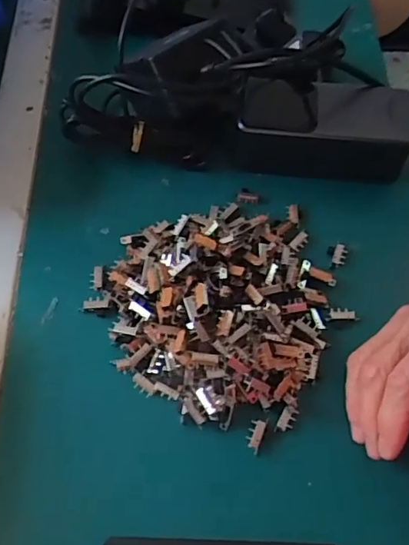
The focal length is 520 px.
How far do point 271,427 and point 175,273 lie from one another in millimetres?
111

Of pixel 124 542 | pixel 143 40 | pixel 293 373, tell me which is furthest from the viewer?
pixel 143 40

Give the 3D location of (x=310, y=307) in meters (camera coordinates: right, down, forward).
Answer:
(0.071, 0.023, 0.346)

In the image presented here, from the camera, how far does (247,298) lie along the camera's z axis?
0.334 meters

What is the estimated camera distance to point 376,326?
13.45 inches

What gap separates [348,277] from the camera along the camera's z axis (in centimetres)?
36.0

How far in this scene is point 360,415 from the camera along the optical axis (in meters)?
0.303

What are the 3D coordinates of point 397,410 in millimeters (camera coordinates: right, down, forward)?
(103, 74, 275)

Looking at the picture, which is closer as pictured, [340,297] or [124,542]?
[124,542]

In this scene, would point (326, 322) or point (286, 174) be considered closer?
point (326, 322)

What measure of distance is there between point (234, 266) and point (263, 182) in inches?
3.57

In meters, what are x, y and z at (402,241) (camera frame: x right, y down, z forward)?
(0.143, -0.022, 0.370)

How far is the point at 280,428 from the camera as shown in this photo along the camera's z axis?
0.317 meters

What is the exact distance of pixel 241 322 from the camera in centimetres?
31.9

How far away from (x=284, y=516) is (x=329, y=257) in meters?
0.171

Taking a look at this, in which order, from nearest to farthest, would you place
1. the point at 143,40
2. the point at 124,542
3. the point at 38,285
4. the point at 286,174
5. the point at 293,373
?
1. the point at 124,542
2. the point at 293,373
3. the point at 38,285
4. the point at 286,174
5. the point at 143,40

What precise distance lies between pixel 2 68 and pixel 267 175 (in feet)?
0.832

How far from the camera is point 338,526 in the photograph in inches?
11.57

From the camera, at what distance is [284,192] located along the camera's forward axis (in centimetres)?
39.1

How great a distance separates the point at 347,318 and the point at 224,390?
3.87 inches

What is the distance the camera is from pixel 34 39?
477 millimetres

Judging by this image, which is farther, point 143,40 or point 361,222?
point 143,40
